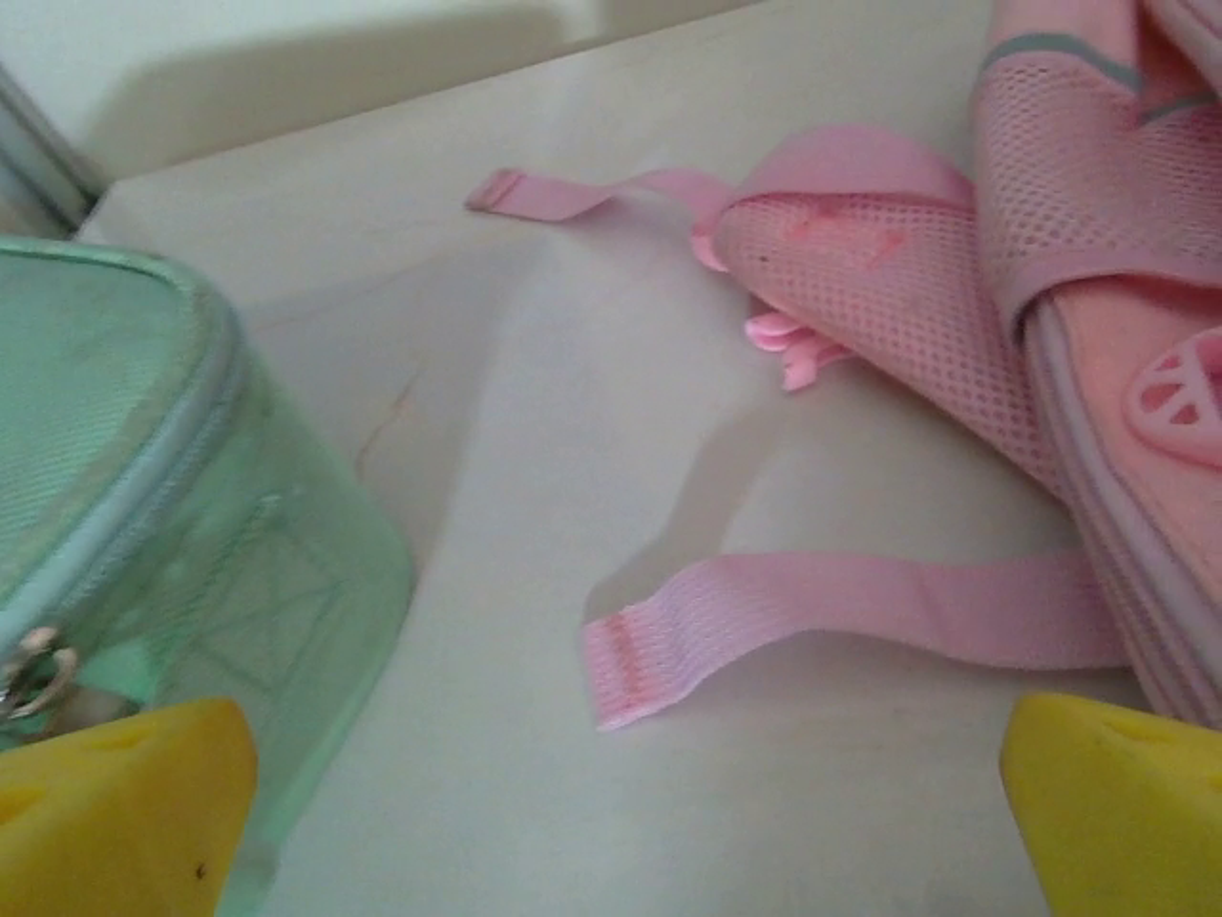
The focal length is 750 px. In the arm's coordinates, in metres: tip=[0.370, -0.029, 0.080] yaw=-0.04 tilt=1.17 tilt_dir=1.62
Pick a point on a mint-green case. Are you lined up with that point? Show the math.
Mint-green case: pixel (134, 497)
Going straight down, the gripper lands at: (698, 863)
Error right in the picture ~ -0.081 m
Error up in the picture ~ 0.041 m
Picture right, in the arm's axes = (cos(yaw), sin(yaw)) = (cos(-0.04), sin(-0.04)) = (0.999, -0.040)
Picture up, in the arm's axes = (-sin(yaw), cos(yaw)) = (0.040, 0.999)
Move = error right * picture right + error up * picture up = -0.081 * (0.999, -0.040) + 0.041 * (0.040, 0.999) = (-0.079, 0.044) m
Target = tip + move = (0.370, -0.029) + (-0.079, 0.044) = (0.291, 0.015) m
Distance to move = sqrt((-0.079)**2 + 0.044**2) = 0.090 m
Lined up (within 0.02 m)? 0.090 >= 0.02, so no
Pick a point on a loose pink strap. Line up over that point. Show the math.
Loose pink strap: pixel (860, 608)
Going straight down, the gripper lands at: (698, 863)
Error right in the picture ~ 0.039 m
Error up in the picture ~ 0.045 m
Picture right, in the arm's axes = (cos(yaw), sin(yaw)) = (cos(-0.04), sin(-0.04)) = (0.999, -0.040)
Picture up, in the arm's axes = (-sin(yaw), cos(yaw)) = (0.040, 0.999)
Move = error right * picture right + error up * picture up = 0.039 * (0.999, -0.040) + 0.045 * (0.040, 0.999) = (0.041, 0.043) m
Target = tip + move = (0.370, -0.029) + (0.041, 0.043) = (0.411, 0.014) m
Distance to move = sqrt(0.041**2 + 0.043**2) = 0.059 m
Lined up before moving (within 0.02 m)? 0.059 >= 0.02, so no
